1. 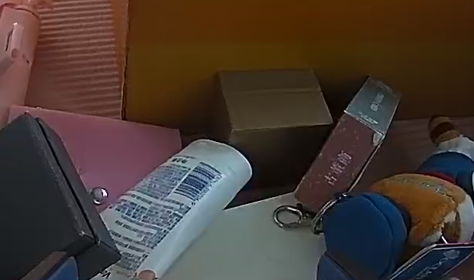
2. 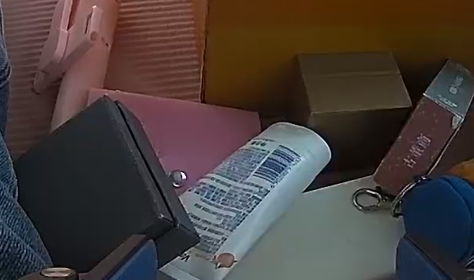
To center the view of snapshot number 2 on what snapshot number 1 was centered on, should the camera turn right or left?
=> right
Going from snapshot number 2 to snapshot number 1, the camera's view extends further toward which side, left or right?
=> right
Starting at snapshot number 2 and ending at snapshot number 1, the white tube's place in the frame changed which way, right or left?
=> left
